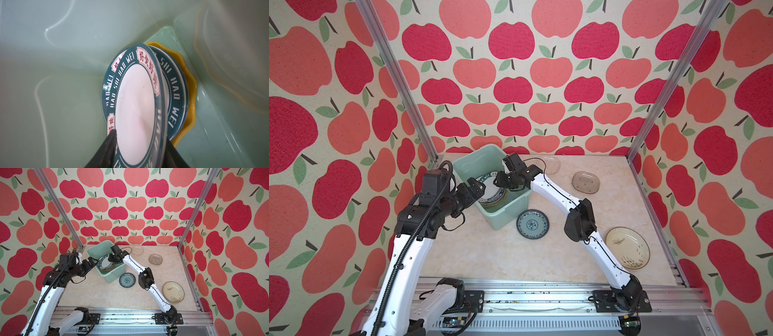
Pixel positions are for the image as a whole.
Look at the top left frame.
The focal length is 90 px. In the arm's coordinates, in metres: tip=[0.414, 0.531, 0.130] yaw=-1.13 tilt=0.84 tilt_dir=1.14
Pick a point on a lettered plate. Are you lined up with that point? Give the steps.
Lettered plate: at (135, 108)
Going straight down, the gripper lands at: (146, 126)
Error right in the image: about -0.025 m
Error up in the image: about 0.017 m
Image right, in the arm's axes = (cos(yaw), sin(yaw)) = (cos(-1.13), sin(-1.13)) = (0.427, -0.904)
Image up, in the arm's axes = (-sin(yaw), cos(yaw)) = (0.904, 0.427)
Move = error right * image right + error up * image up = -0.025 * (0.427, -0.904) + 0.017 * (0.904, 0.427) = (0.005, 0.030) m
Target = tip + move = (0.414, 0.531) + (0.005, 0.030) = (0.419, 0.561) m
Distance to move = sqrt(0.005^2 + 0.030^2) = 0.030 m
Lined up (within 0.02 m)? 0.030 >= 0.02, so no
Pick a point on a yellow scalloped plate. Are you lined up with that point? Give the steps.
Yellow scalloped plate: at (190, 101)
Going straight down, the gripper lands at: (146, 126)
Error right in the image: about 0.043 m
Error up in the image: about 0.026 m
Image right, in the arm's axes = (cos(yaw), sin(yaw)) = (cos(-1.13), sin(-1.13)) = (0.427, -0.904)
Image up, in the arm's axes = (-sin(yaw), cos(yaw)) = (0.904, 0.427)
Move = error right * image right + error up * image up = 0.043 * (0.427, -0.904) + 0.026 * (0.904, 0.427) = (0.042, -0.028) m
Target = tip + move = (0.414, 0.531) + (0.042, -0.028) = (0.456, 0.503) m
Distance to move = sqrt(0.042^2 + (-0.028)^2) = 0.050 m
Lined up (within 0.02 m)? 0.050 >= 0.02, so no
